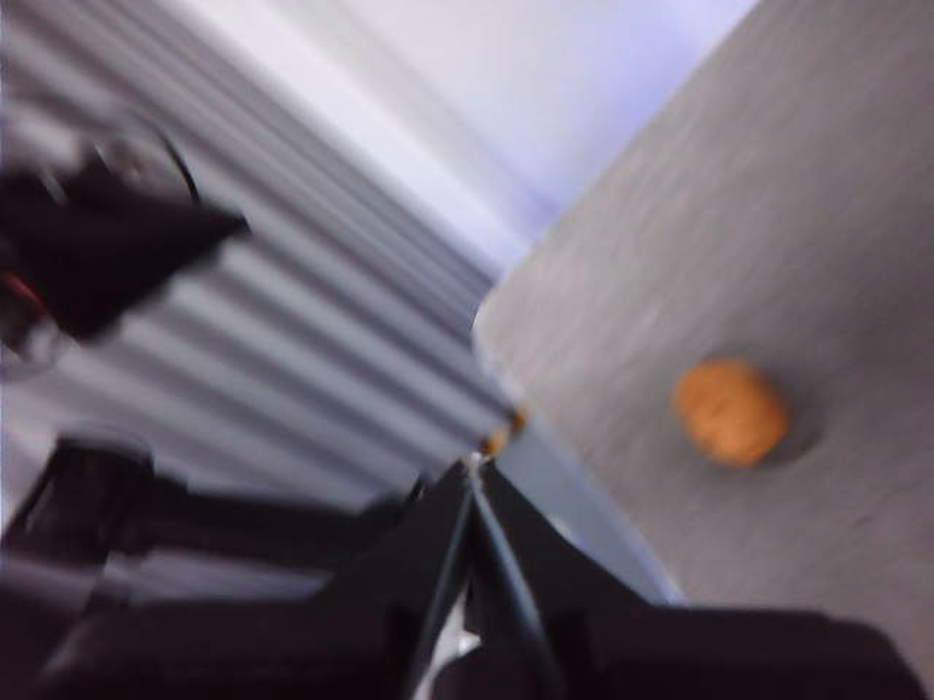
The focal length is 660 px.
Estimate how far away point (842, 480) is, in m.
0.429
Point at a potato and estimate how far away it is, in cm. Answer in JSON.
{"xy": [730, 411], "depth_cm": 45.4}
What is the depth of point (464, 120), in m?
1.361
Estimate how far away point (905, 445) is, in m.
0.413
